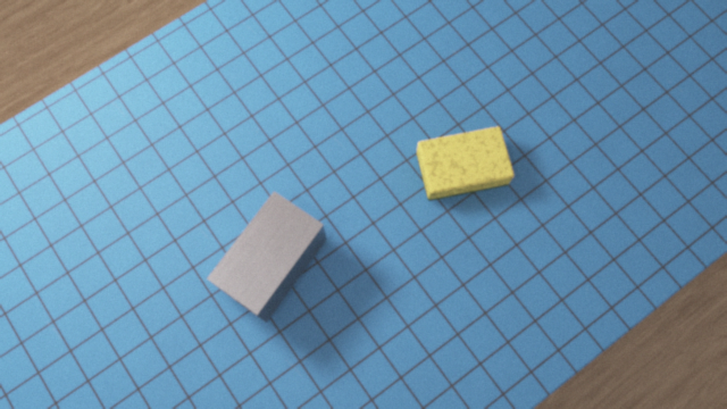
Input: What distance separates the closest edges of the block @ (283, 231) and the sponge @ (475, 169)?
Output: 0.121 m
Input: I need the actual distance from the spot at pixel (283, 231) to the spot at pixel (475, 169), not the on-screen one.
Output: 0.218 m
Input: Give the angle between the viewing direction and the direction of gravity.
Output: 17°
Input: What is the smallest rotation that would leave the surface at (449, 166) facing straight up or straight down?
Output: 0°
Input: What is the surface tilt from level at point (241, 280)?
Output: 0°
